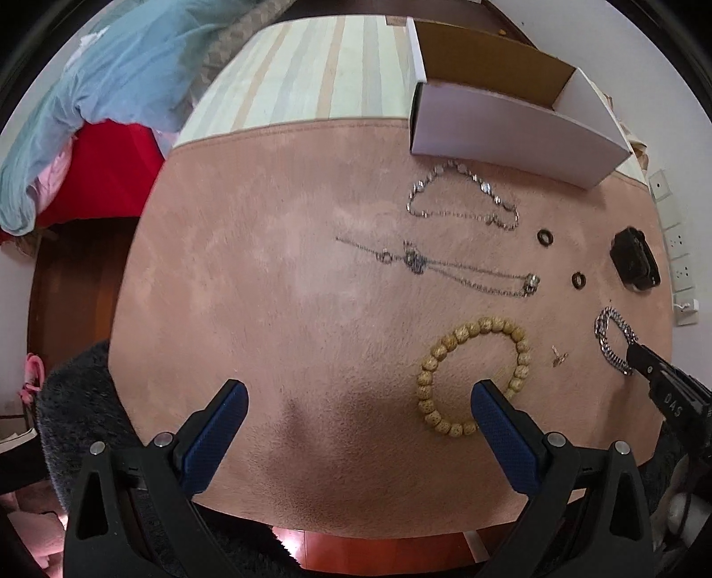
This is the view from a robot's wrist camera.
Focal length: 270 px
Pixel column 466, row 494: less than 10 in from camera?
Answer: yes
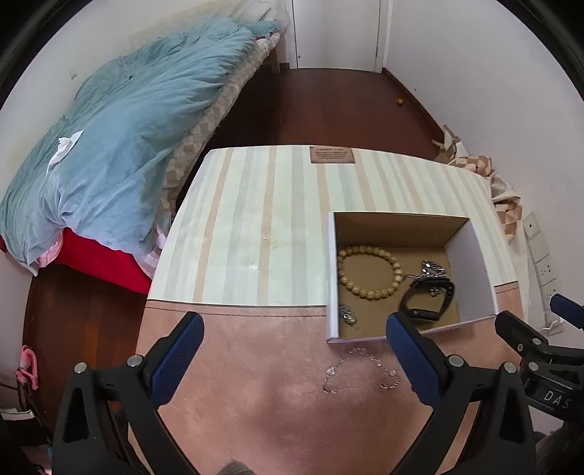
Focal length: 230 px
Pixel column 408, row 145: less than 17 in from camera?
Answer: no
